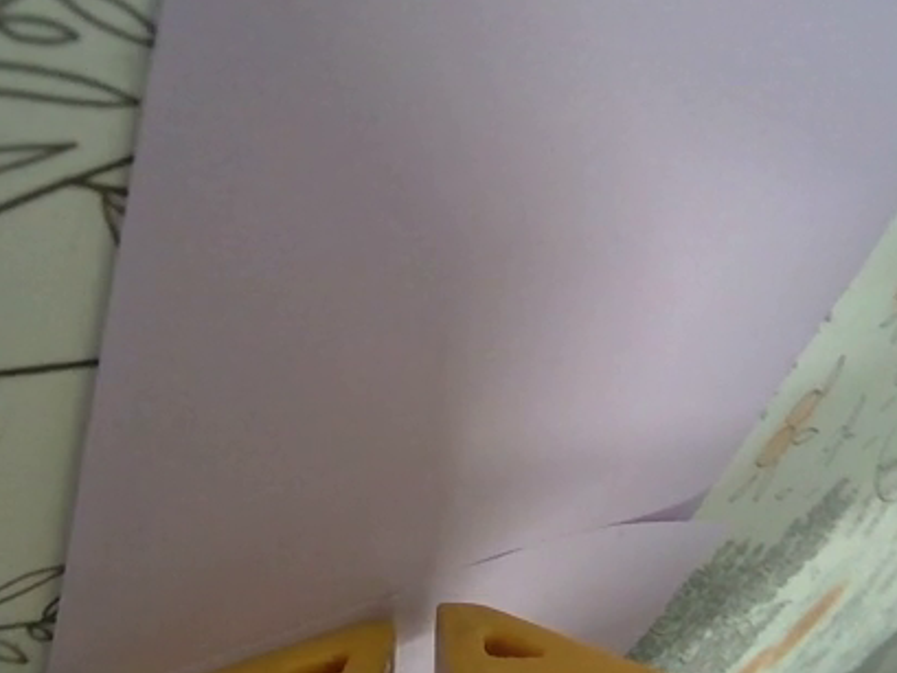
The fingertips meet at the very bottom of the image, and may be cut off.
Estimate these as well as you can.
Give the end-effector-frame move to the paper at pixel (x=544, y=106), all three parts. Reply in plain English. 0.9 cm to the right, 6.0 cm up and 0.6 cm back.
